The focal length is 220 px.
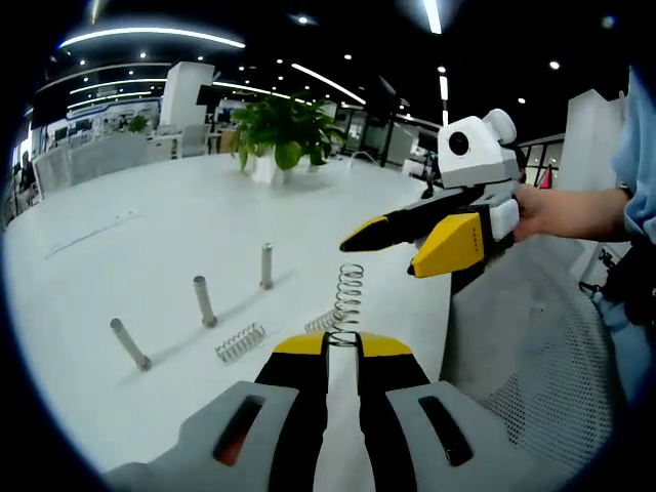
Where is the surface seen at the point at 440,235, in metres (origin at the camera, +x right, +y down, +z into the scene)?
(0.062, -0.003, 0.120)

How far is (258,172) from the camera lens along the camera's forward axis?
63.7 cm

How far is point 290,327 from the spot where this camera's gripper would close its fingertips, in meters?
0.113

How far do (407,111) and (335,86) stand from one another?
2.036 m

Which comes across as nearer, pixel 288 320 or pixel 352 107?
pixel 288 320

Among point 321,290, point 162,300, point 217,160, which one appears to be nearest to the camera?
point 162,300

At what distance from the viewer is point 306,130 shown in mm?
544

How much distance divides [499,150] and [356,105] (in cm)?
641.0

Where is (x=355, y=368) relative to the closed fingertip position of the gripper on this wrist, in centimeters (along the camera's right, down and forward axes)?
(1.4, 6.4, 6.5)

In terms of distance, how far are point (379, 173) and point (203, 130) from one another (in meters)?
2.691

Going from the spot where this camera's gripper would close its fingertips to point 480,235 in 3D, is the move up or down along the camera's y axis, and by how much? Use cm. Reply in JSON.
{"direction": "up", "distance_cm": 6.2}

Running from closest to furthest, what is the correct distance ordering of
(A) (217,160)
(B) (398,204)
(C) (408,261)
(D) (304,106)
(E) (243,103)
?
(C) (408,261) → (D) (304,106) → (B) (398,204) → (A) (217,160) → (E) (243,103)

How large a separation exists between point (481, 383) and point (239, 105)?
6.565 meters

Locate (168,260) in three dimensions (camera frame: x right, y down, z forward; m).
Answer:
(-0.241, 0.030, 0.242)

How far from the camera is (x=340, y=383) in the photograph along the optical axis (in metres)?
0.163

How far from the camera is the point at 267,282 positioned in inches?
9.87

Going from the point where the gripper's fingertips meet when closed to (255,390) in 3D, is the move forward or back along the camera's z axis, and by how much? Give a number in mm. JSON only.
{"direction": "back", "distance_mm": 60}

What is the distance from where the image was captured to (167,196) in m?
0.427

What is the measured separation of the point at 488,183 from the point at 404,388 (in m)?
0.175

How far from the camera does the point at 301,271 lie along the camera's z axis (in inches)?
11.80

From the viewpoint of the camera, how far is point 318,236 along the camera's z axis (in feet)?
1.329

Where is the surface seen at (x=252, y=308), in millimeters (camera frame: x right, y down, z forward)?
(-93, 75, 220)

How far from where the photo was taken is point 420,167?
16.190 ft

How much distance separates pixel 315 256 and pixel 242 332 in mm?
178

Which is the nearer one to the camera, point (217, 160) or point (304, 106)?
point (304, 106)

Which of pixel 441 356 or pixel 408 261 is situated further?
pixel 408 261

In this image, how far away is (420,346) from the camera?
0.214 metres
